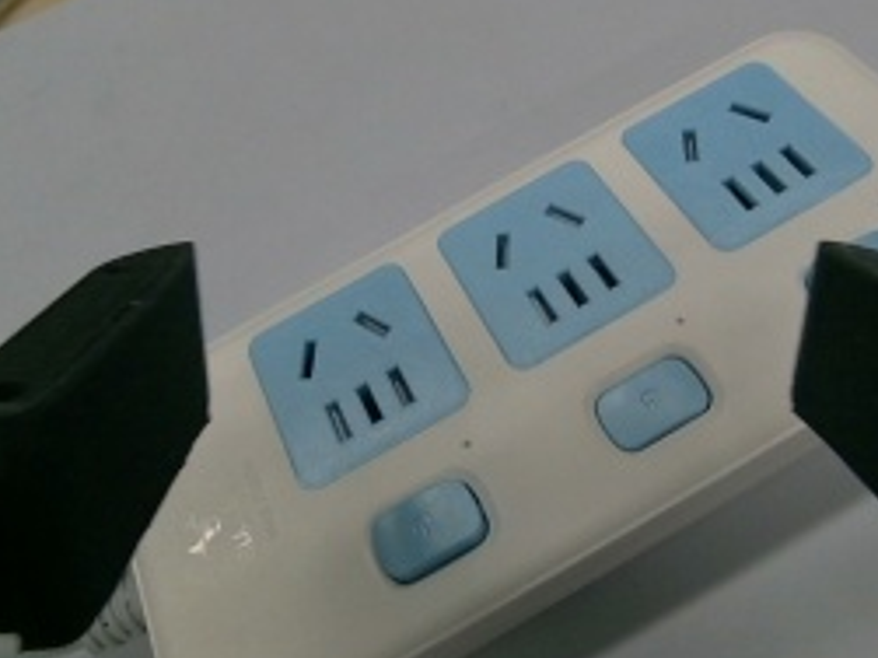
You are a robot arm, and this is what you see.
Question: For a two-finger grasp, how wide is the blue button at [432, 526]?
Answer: About 1.1 cm.

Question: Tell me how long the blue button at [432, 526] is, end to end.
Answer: 1.8 cm, roughly.

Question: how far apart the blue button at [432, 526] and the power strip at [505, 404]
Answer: The distance is about 2.3 cm.

